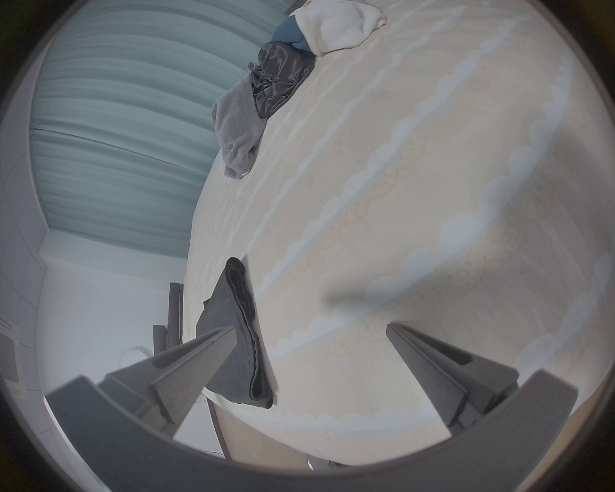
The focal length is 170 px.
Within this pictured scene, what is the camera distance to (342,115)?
144 millimetres

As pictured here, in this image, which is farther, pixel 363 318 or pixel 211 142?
pixel 211 142

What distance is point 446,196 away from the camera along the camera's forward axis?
0.242 feet

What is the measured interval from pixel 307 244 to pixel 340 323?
0.074 metres

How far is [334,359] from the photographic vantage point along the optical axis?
107 millimetres

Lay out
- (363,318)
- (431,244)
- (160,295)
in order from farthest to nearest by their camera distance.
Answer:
(160,295)
(363,318)
(431,244)

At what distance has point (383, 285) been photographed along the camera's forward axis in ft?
0.311

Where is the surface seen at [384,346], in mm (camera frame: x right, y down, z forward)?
(46, 60, 85)

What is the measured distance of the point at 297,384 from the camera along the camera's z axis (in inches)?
5.03

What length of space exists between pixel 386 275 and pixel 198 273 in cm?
68.2

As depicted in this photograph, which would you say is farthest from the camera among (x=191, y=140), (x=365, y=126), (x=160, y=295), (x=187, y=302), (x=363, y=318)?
(x=160, y=295)

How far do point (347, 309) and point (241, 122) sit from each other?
40.1 centimetres

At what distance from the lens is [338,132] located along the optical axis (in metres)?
0.145

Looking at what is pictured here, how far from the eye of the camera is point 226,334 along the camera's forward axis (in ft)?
0.269

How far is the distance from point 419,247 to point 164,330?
2.780 metres

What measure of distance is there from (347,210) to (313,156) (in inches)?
3.42

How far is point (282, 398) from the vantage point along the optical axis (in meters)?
0.138

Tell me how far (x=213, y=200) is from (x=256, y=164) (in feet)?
1.354

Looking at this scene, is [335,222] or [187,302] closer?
[335,222]

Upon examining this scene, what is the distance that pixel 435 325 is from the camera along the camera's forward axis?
0.068 m

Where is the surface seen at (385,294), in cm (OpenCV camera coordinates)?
(4.7, 2.9, 9.3)

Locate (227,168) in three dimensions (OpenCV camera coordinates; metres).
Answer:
(-0.193, -0.189, 0.358)

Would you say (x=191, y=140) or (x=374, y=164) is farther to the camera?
(x=191, y=140)
